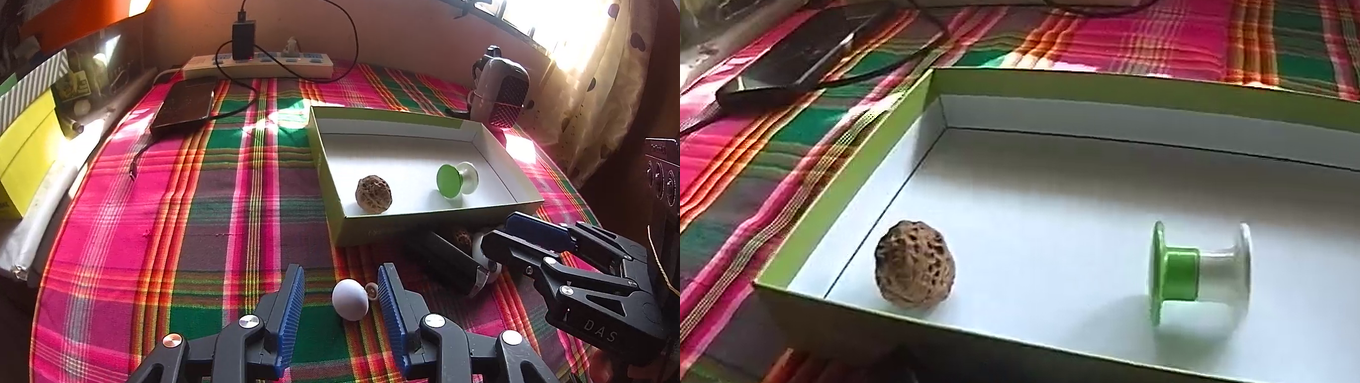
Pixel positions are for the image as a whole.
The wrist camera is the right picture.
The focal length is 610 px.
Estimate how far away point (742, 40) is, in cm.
50.6
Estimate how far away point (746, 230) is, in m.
0.269
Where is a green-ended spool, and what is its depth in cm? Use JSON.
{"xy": [1195, 275], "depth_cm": 18.3}
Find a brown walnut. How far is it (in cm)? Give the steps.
Location: (915, 262)
Edges: (874, 265), (956, 265)
Apparent size = 956 − 874 = 82 px
Physical size ≈ 2.8 cm
Distance from the camera = focal length × physical size / apparent size = 610 × 2.8 / 82 = 20.8 cm
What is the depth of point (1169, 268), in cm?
18.2
